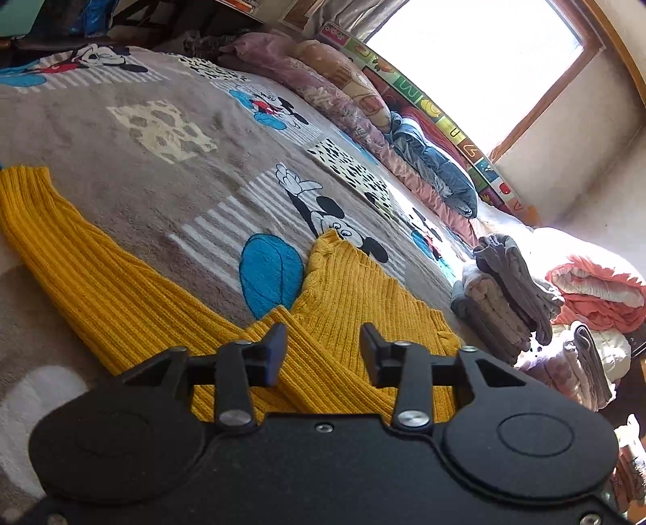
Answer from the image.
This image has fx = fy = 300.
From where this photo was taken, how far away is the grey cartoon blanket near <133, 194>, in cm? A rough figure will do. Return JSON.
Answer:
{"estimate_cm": 23}
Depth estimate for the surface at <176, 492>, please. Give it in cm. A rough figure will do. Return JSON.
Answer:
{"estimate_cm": 4}
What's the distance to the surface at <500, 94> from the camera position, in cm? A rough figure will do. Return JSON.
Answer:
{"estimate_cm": 137}
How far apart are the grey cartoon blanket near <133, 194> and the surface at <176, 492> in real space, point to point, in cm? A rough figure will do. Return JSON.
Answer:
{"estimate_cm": 27}
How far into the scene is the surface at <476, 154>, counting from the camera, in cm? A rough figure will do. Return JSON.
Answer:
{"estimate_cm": 155}
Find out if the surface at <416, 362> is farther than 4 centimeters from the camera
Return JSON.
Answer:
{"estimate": true}
